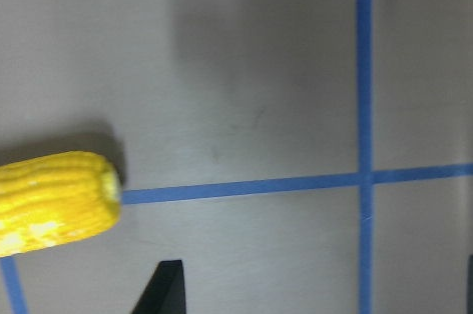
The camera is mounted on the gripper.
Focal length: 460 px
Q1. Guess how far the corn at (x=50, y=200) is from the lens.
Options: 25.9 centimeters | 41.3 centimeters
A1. 25.9 centimeters

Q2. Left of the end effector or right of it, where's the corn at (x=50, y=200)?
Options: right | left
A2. left

